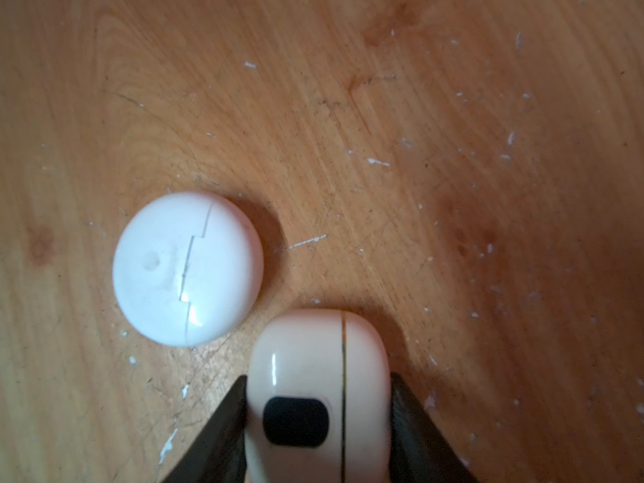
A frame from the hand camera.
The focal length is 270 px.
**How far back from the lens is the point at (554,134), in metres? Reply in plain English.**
The distance from the camera to the point at (554,134) is 0.107 metres.

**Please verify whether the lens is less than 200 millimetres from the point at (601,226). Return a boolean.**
True

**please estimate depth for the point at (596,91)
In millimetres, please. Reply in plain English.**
The point at (596,91) is at a depth of 108 millimetres.

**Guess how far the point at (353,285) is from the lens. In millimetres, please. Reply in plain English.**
In this image, the depth of the point at (353,285) is roughly 104 millimetres.

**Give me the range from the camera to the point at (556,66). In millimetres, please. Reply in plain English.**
Looking through the camera, the point at (556,66) is about 109 millimetres away.

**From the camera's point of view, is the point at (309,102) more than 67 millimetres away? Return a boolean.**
True

